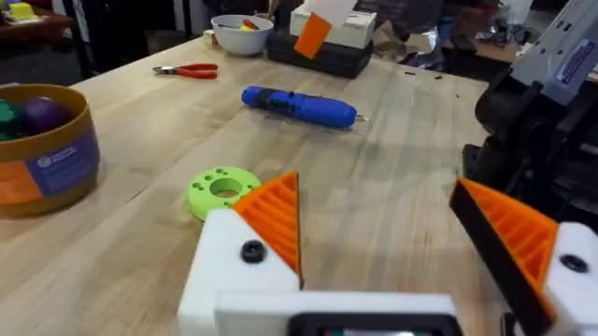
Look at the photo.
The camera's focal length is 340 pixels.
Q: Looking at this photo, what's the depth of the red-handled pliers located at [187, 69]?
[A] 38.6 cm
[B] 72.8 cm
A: [B] 72.8 cm
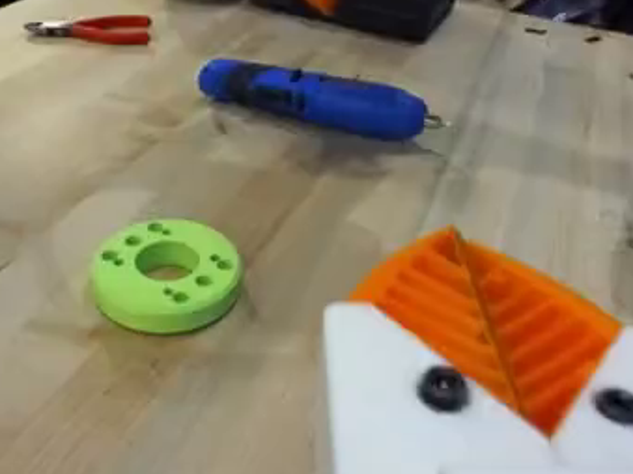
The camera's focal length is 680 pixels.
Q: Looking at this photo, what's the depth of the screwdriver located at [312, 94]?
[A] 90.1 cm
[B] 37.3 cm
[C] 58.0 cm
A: [C] 58.0 cm
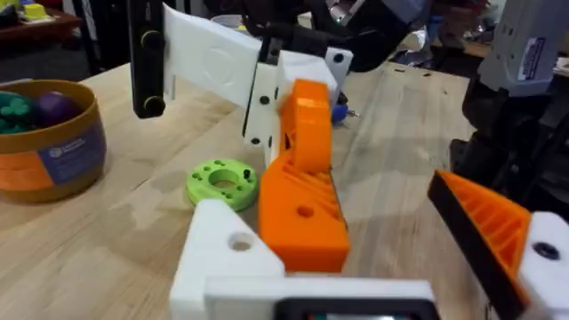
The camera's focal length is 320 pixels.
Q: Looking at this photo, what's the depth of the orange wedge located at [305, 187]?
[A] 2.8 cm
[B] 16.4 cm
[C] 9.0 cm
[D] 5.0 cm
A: [B] 16.4 cm
